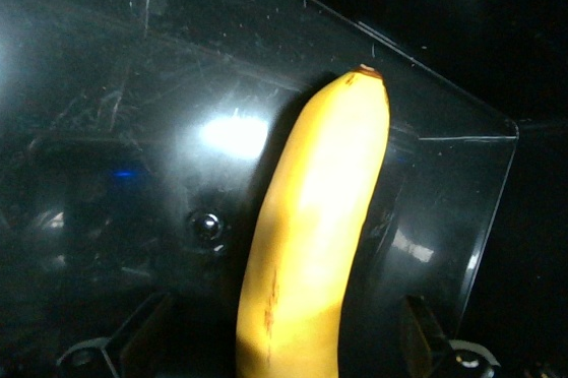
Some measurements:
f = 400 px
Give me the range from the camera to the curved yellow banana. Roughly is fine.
5 inches
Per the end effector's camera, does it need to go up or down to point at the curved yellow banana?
up
